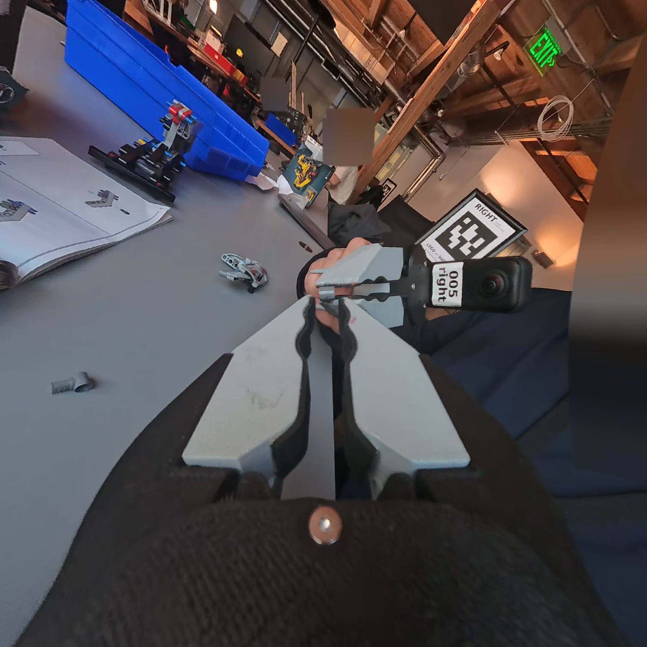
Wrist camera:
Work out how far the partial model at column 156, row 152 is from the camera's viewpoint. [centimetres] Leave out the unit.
37.2
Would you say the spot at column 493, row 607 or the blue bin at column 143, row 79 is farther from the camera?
blue bin at column 143, row 79
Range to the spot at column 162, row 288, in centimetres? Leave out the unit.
24.6
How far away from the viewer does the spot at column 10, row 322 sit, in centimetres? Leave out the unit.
15.5
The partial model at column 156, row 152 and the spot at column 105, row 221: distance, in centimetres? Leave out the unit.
17.2
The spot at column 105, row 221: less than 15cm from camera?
No.
